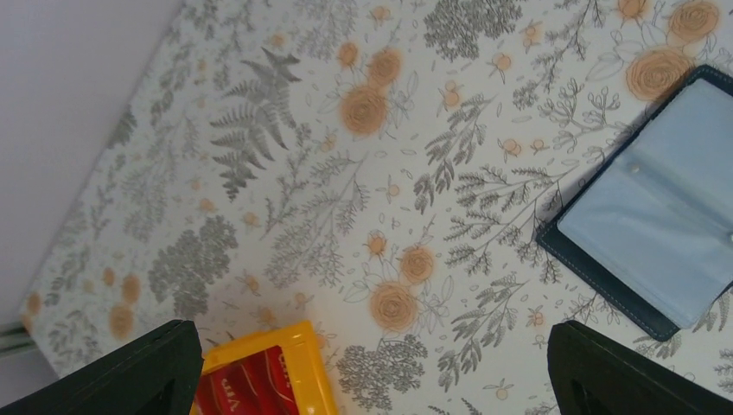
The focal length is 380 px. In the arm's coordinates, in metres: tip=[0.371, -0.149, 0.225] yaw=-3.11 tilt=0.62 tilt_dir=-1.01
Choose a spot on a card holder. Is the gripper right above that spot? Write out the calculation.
Card holder: at (637, 233)
Where the gripper would land: (469, 270)
Error right in the image: about 0.111 m
Error up in the image: about 0.027 m
Image right, in the arm's axes = (cos(yaw), sin(yaw)) = (cos(-3.11), sin(-3.11)) = (-1.000, -0.032)
Image up, in the arm's axes = (-sin(yaw), cos(yaw)) = (0.032, -1.000)
Move = error right * image right + error up * image up = 0.111 * (-1.000, -0.032) + 0.027 * (0.032, -1.000) = (-0.110, -0.031) m
Target = tip + move = (0.371, -0.149) + (-0.110, -0.031) = (0.261, -0.180) m
Length of the move = sqrt((-0.110)^2 + (-0.031)^2) = 0.114 m
Lined up (within 0.02 m)? 0.114 >= 0.02, so no
